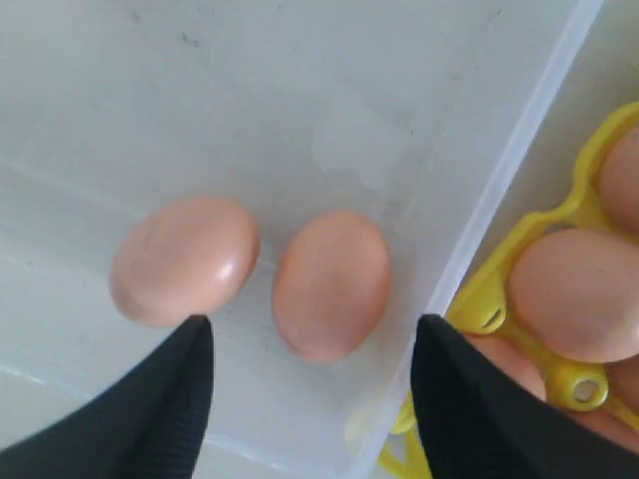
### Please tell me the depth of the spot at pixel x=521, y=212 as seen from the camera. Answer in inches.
About 7.7 inches.

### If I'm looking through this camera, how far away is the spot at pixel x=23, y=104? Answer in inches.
7.3 inches or so.

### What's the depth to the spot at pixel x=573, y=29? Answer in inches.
It's 7.3 inches away.

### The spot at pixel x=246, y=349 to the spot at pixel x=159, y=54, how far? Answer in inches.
~4.7 inches

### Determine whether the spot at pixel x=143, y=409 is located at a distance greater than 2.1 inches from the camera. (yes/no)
Yes

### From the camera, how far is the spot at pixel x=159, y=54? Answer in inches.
It's 7.2 inches away.

